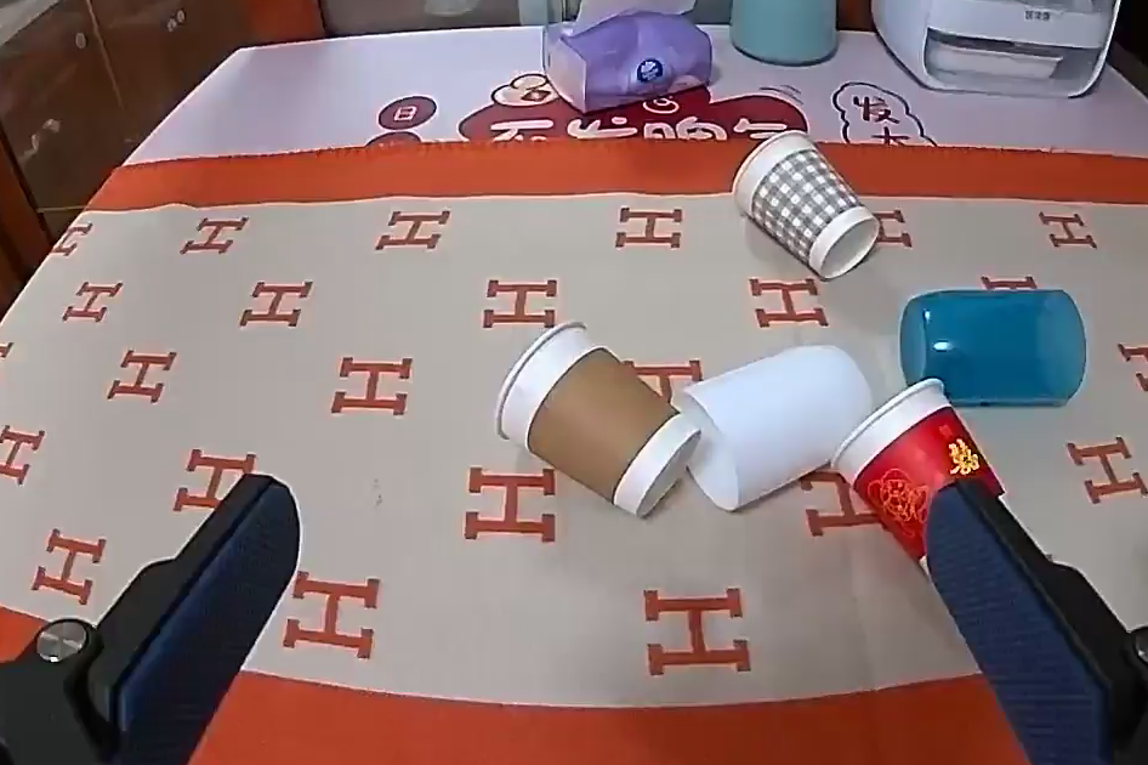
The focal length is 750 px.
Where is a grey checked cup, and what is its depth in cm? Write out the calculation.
Location: (803, 202)
Endpoints: (754, 150), (854, 267)
Size in the image = √((854 - 754)² + (267 - 150)²) = 154 px
Actual size ≈ 10.4 cm
Distance = focal length · actual size / size in the image = 750 · 10.4 / 154 = 50.6 cm
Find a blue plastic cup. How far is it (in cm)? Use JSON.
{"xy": [994, 346], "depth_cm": 37.5}
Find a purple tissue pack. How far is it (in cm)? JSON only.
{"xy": [630, 61], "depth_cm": 65.2}
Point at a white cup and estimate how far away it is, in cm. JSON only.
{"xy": [777, 420], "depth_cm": 34.1}
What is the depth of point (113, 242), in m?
0.539
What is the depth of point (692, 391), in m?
0.352
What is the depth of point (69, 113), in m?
1.186
